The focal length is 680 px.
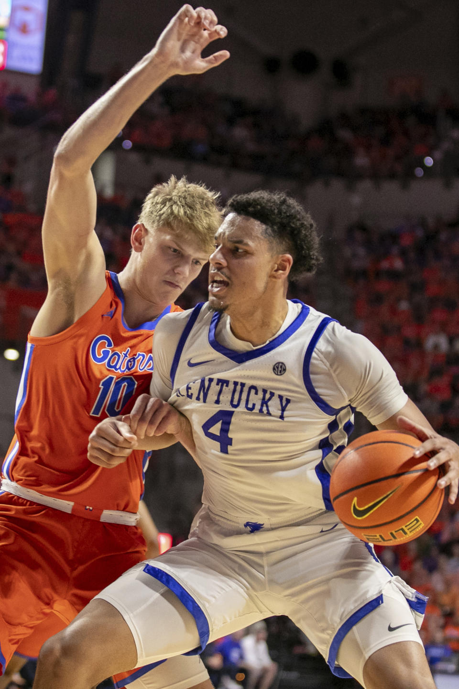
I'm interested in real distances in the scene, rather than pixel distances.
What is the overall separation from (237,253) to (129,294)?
2.13 feet

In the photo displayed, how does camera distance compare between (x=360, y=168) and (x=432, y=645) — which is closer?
(x=432, y=645)

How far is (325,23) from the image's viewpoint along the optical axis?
17.9 meters

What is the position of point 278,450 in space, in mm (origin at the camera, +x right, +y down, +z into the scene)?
(192, 420, 2689)

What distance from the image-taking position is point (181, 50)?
2.66 meters

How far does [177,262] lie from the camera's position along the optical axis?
3.16m

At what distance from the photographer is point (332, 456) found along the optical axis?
2734mm

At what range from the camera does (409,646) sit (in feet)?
7.62

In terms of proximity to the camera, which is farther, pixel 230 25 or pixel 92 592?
pixel 230 25

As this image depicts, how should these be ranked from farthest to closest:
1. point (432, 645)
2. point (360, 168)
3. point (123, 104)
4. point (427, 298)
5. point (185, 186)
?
1. point (360, 168)
2. point (427, 298)
3. point (432, 645)
4. point (185, 186)
5. point (123, 104)

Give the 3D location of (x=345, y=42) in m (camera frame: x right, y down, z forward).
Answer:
(3.07, -8.00, 18.05)

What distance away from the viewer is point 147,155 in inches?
592

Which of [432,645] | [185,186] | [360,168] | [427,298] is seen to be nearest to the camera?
[185,186]

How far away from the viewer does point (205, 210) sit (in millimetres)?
3227

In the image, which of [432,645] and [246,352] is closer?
[246,352]

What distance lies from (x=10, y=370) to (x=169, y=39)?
24.6 ft

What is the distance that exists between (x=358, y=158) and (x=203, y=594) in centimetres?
1515

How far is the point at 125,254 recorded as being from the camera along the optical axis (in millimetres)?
12672

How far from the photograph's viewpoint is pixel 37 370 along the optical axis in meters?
2.96

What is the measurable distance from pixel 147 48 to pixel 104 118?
16.2 metres

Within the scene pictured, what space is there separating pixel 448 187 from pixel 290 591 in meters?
13.8

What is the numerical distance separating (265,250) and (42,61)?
1438 cm

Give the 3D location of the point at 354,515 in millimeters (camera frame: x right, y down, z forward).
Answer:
(436, 596, 2375)
